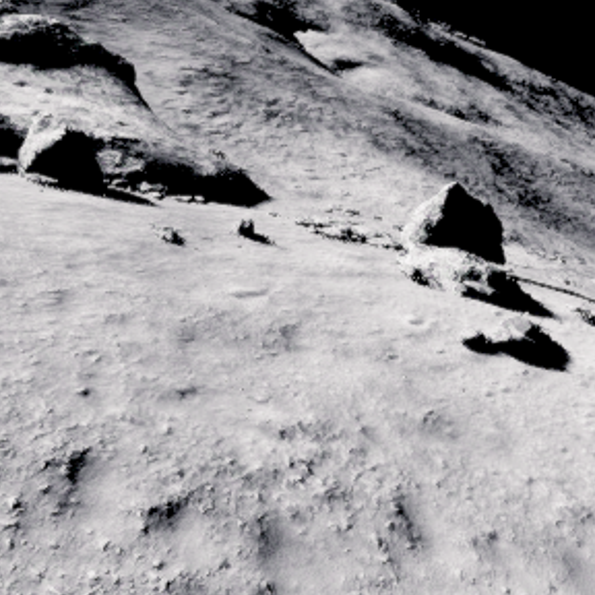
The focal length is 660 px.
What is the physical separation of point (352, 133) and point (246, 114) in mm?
13616

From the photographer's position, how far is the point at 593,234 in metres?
83.2

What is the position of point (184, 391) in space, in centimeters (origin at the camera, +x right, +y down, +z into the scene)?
(-162, 123, 950)

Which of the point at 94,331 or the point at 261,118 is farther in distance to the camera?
the point at 261,118

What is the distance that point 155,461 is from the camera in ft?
26.0

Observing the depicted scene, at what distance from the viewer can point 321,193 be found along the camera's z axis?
1651 inches

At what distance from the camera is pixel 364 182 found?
162 feet

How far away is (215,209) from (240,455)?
16.3m

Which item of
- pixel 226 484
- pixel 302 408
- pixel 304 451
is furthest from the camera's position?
pixel 302 408

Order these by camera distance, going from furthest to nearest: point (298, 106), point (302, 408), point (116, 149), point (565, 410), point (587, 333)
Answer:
point (298, 106), point (116, 149), point (587, 333), point (565, 410), point (302, 408)

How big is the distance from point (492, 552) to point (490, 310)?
845 cm

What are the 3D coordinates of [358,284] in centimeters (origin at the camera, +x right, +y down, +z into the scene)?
(136, -47, 1651)

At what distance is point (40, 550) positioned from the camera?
624cm

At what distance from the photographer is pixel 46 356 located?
8869mm

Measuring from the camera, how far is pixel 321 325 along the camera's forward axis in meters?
13.4

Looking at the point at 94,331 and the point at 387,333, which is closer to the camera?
the point at 94,331

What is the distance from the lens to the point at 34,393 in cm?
805

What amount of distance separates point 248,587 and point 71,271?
22.2ft

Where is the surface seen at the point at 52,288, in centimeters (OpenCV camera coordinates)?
(-415, -18, 1084)

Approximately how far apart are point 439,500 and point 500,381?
184 inches

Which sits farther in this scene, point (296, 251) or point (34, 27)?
point (34, 27)

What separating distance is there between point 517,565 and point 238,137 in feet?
149

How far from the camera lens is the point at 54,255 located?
12228 mm
